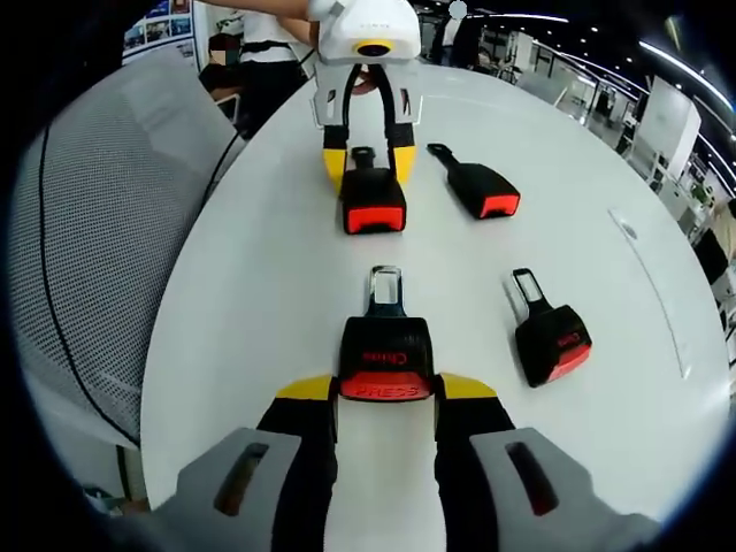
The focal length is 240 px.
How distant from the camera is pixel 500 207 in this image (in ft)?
0.66

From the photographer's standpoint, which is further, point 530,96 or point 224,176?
point 530,96

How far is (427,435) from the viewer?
11.0 centimetres

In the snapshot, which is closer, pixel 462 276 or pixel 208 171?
pixel 462 276

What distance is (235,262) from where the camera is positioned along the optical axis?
0.18 metres

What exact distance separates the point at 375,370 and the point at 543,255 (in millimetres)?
181

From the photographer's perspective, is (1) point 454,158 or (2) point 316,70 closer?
(2) point 316,70

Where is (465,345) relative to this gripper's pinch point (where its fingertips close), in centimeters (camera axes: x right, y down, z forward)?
(5.1, -1.7, 1.6)

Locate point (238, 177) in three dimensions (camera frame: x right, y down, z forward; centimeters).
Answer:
(-17.5, -12.2, 25.7)

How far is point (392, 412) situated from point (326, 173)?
0.784 feet

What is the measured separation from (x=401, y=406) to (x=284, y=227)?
0.554 ft

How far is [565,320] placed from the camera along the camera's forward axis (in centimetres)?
12.4

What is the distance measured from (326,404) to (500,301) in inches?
5.39

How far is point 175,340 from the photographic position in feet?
0.44

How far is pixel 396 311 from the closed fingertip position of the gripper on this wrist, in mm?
47

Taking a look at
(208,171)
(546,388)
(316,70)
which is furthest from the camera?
(208,171)

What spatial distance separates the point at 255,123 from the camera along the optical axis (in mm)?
1150

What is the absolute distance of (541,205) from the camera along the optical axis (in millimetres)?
232

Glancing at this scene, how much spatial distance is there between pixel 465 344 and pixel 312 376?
9.5 cm

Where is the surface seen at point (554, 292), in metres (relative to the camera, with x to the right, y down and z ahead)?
(0.148, 0.015, 0.163)

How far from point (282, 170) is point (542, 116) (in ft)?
2.54

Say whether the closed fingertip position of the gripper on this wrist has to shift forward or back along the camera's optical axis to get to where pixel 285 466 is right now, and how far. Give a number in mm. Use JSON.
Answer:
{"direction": "back", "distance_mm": 80}

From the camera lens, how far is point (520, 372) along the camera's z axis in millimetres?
129

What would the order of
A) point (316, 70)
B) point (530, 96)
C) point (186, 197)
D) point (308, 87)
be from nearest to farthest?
1. point (316, 70)
2. point (186, 197)
3. point (308, 87)
4. point (530, 96)

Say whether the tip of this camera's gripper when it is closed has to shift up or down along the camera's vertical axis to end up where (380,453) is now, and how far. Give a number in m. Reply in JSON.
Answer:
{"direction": "down", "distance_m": 0.034}

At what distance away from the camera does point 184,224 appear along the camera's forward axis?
22.0 centimetres

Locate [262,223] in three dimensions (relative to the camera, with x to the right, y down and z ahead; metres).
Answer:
(-0.105, -0.046, 0.204)
